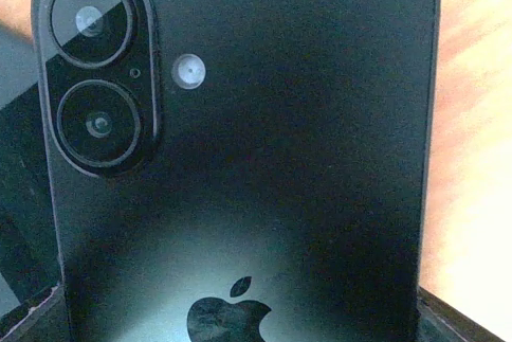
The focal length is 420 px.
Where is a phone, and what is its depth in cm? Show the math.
Location: (237, 83)
Endpoints: (49, 171), (426, 171)
Size in the image = 426 - 49 = 377 px
True size ≈ 6.8 cm
Distance = focal length · true size / size in the image = 420 · 6.8 / 377 = 7.6 cm
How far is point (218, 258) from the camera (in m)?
0.08
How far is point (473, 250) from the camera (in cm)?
9.0
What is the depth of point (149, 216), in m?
0.08
